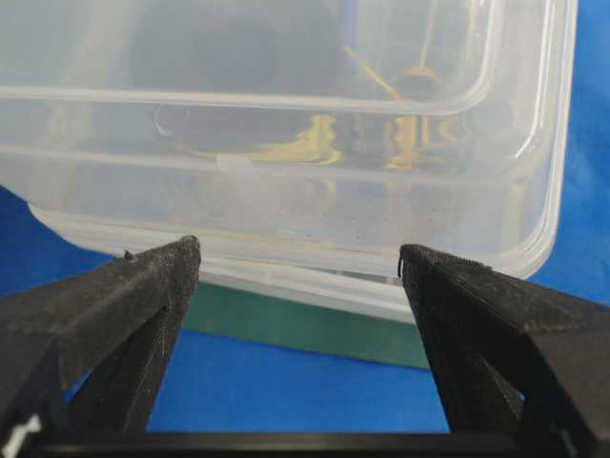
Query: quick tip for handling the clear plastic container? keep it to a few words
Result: Grip the rim gently, don't squeeze
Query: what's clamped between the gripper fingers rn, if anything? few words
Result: Nothing, fingers are apart
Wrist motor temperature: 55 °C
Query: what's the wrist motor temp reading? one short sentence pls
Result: The wrist motor is at 55 °C.
Query: Which of the thin green mat at (315, 324) and the spot at pixel (608, 66) is at the greater distance from the camera?
Result: spot at pixel (608, 66)
Query: I need the actual distance from the spot at pixel (280, 338) to the spot at pixel (576, 219), not the on-screen one. [inches] Leave out the unit.
Result: 6.5
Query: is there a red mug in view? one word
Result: No
